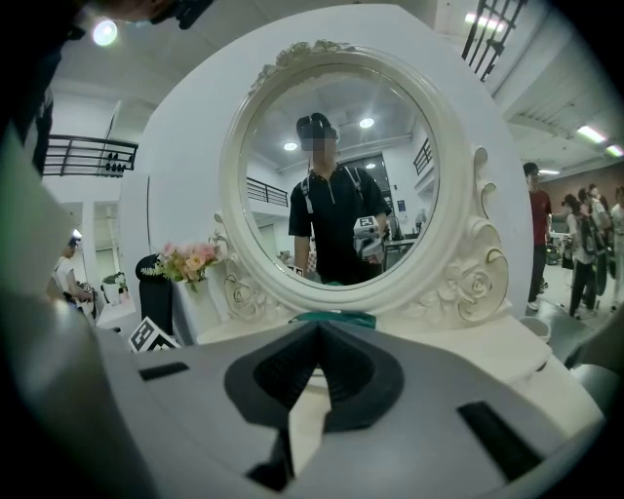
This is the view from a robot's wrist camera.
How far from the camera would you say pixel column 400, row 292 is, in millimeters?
220 millimeters

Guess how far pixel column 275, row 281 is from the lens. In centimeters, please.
30.7 centimeters

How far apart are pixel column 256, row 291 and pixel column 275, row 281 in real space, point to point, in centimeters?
8.7 centimeters

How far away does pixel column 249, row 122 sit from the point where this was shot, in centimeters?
32.1 centimeters

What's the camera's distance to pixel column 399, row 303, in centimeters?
22.3 centimeters

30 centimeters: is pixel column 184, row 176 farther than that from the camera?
yes

